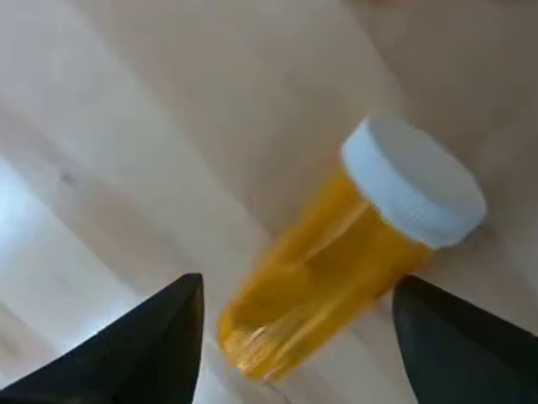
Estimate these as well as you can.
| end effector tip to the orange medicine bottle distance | 0.01 m |
